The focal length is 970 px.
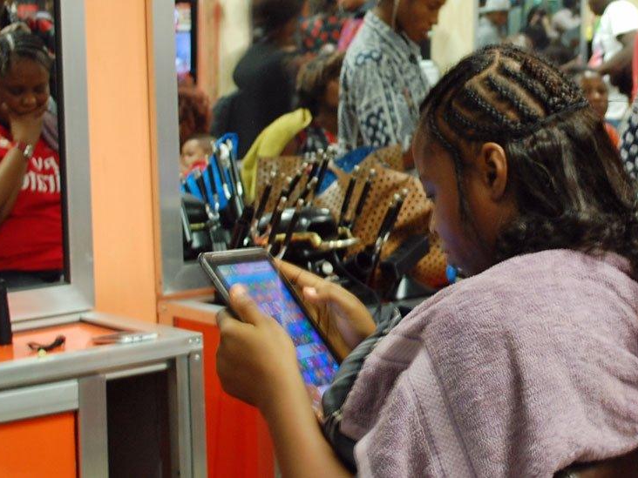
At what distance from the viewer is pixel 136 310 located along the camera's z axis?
8.15ft

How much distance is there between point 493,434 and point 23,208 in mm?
1535

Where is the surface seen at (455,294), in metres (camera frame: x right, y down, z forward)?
(0.14, 0.06, 1.01)

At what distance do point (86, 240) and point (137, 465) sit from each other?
547mm

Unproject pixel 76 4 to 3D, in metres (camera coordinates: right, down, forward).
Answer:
(-0.56, -0.54, 2.25)

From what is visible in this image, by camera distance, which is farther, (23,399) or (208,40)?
(208,40)

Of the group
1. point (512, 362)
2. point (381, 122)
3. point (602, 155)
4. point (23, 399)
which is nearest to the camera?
point (512, 362)

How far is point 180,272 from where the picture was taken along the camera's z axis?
8.29 ft

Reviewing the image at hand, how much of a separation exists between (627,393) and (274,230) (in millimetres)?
1508

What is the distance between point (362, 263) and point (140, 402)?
30.0 inches

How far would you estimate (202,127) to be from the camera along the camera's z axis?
2.55m

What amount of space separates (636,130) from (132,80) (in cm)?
125

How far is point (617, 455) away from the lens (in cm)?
98

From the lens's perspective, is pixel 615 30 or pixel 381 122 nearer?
pixel 381 122

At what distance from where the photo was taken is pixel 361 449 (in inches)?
39.5

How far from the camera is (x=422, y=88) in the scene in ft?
9.87

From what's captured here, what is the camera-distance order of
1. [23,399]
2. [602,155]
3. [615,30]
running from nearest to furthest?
[602,155] < [23,399] < [615,30]

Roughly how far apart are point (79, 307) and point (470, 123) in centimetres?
142

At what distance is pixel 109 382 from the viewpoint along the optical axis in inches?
86.0

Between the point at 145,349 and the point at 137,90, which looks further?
the point at 137,90

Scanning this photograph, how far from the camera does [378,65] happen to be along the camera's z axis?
2900 millimetres

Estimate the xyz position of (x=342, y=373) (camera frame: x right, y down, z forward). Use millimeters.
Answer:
(28, 160, 1150)

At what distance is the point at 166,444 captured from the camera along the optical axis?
2068 millimetres
